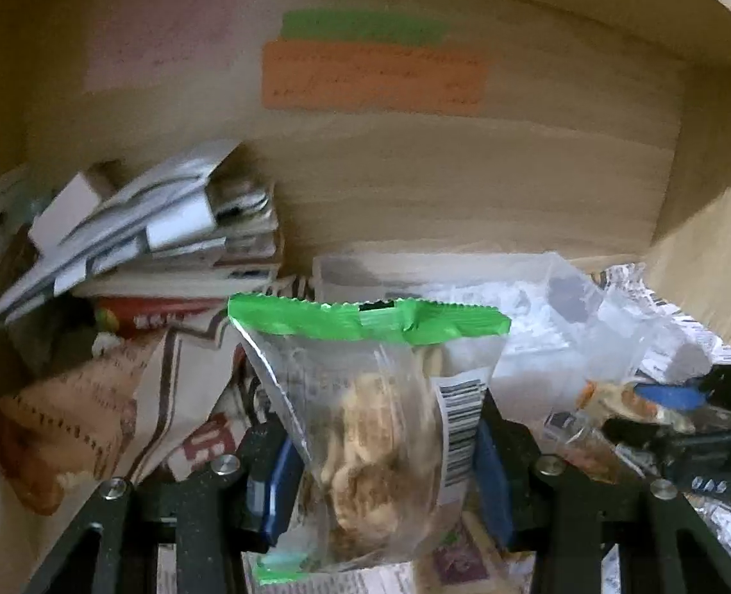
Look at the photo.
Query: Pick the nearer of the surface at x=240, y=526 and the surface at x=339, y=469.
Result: the surface at x=240, y=526
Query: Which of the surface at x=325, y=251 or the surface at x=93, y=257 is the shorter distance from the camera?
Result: the surface at x=93, y=257
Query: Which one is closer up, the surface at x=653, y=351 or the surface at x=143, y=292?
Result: the surface at x=143, y=292
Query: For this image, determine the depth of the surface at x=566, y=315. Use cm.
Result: 37.4 cm
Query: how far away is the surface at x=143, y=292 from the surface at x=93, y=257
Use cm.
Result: 9.6 cm
